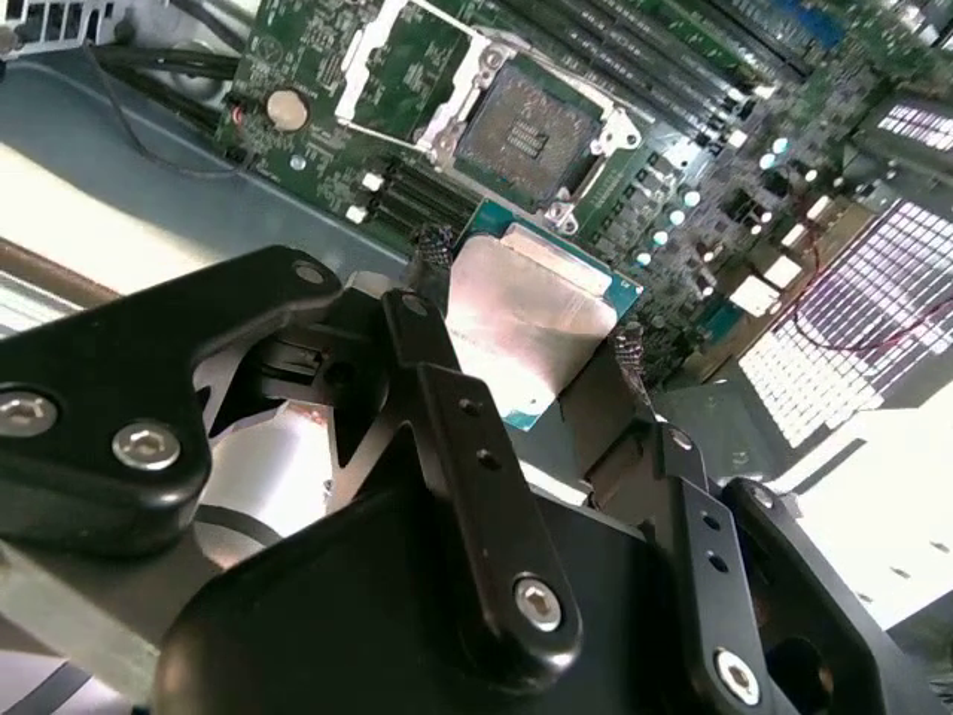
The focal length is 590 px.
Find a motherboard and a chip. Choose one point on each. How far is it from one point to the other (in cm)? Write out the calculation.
Motherboard: pixel (660, 137), depth ≈ 30.6 cm
Chip: pixel (527, 137), depth ≈ 30.7 cm
Gap across the image ≈ 6.9 cm
Depth gap = 30.7 - 30.6 = 0.1 cm
Total distance = √(gap across the image² + depth gap²) = √(6.9² + 0.1²) = 6.9 cm
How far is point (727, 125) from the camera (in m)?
0.293
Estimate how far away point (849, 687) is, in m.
0.082
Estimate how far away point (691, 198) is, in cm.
31.4
